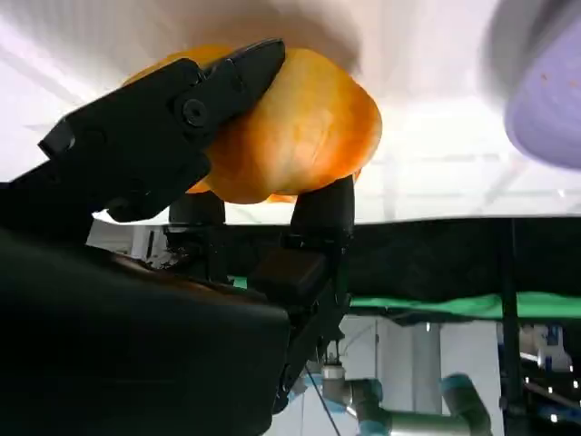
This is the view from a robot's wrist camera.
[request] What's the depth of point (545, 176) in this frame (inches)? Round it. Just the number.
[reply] 11
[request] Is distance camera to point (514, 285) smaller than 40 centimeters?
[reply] no
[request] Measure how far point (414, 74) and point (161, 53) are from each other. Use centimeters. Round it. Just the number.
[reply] 11
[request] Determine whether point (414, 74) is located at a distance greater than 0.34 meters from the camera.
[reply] no
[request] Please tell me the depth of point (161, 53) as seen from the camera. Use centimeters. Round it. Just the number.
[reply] 15
